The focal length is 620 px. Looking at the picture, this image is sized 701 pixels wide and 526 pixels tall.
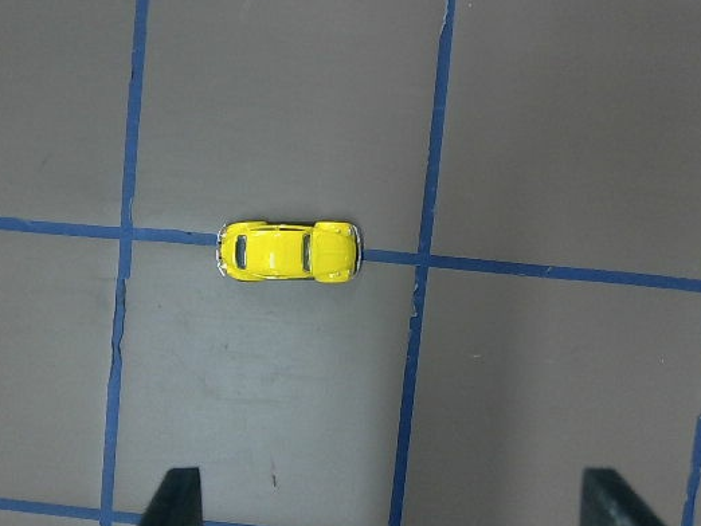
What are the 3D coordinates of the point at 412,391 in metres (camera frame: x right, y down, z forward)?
(0.051, 0.105, 0.512)

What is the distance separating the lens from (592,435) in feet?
1.690

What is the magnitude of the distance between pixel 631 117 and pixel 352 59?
224 millimetres

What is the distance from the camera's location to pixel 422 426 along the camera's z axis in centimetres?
51.4

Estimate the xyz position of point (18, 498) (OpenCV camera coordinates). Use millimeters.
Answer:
(-280, 199, 519)

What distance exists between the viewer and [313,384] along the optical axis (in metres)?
0.512

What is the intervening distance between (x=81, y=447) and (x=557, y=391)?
1.300ft

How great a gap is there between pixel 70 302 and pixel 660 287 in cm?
47.7

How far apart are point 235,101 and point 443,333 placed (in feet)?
0.821

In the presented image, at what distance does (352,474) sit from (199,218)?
246 millimetres

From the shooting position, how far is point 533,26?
0.487m

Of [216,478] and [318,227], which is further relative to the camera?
[216,478]

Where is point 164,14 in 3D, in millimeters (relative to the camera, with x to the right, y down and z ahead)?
(-146, -196, 485)

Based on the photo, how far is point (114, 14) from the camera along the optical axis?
485 millimetres

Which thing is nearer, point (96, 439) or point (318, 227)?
point (318, 227)

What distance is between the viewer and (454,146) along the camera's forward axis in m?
0.495

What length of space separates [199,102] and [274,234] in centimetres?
12.6

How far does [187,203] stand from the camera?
19.63 inches

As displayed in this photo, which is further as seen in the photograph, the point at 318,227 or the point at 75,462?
the point at 75,462

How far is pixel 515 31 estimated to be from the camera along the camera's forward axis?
487 millimetres

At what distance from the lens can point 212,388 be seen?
0.511 metres
